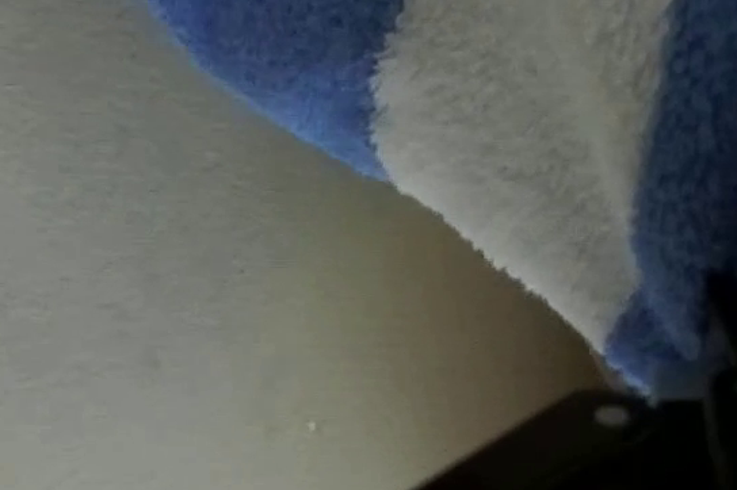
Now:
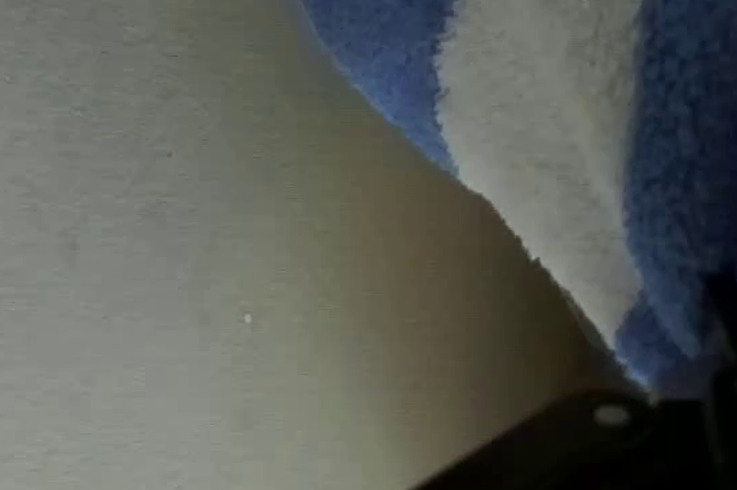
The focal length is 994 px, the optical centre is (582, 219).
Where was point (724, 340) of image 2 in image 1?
on the gripper
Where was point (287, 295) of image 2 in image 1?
[347, 403]
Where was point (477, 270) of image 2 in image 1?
[525, 366]
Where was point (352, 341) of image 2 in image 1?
[407, 445]
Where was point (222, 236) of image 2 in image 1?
[288, 348]
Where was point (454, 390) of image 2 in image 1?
hidden
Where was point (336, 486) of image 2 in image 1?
out of view
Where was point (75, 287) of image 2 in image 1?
[153, 407]
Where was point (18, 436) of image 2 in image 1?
out of view
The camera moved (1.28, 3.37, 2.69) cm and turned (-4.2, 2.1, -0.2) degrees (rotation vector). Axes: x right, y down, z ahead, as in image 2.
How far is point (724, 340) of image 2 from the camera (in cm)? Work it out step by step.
Same point in image 1: it moves with the camera, so can't triangulate
Depth ≈ 14.7 cm
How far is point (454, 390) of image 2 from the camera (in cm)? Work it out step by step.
Same point in image 1: hidden, so can't triangulate
Depth ≈ 117.1 cm
